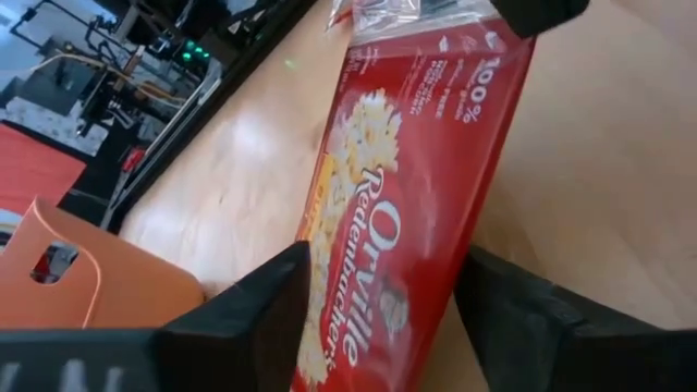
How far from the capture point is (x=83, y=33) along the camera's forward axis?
12.546 feet

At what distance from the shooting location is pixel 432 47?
97mm

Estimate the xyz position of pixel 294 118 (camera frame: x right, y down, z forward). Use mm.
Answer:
(-44, -63, 275)

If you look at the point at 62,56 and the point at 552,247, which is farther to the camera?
the point at 62,56

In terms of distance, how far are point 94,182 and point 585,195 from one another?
5.783 metres

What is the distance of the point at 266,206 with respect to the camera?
0.249 metres

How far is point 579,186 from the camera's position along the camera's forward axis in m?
0.110

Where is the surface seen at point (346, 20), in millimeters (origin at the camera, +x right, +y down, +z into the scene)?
(-4, -146, 285)

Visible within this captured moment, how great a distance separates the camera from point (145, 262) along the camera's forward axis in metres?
0.230

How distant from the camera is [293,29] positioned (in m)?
0.366

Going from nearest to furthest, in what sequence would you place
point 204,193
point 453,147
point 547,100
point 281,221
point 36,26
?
point 453,147 < point 547,100 < point 281,221 < point 204,193 < point 36,26

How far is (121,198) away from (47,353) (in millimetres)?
657

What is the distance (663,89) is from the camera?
10.5 centimetres

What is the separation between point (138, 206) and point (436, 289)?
1.835ft

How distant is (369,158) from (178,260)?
275mm

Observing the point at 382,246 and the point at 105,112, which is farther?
the point at 105,112

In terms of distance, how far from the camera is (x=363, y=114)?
12.0 cm
